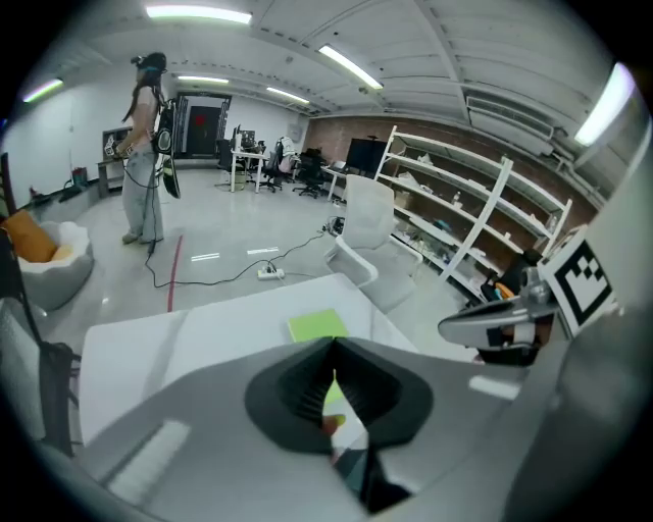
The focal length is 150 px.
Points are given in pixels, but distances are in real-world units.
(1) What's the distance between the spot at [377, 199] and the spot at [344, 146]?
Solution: 4.34 meters
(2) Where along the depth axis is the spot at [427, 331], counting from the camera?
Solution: 1.16 meters
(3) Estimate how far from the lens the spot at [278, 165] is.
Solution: 2.82 meters
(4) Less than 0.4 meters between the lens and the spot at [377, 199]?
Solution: No
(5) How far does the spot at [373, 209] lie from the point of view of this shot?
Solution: 0.86 meters
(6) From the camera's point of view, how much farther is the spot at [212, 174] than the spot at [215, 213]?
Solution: 1.45 meters
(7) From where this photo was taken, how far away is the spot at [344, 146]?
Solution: 3.94 meters
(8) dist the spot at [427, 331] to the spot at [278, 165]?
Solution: 3.68 meters
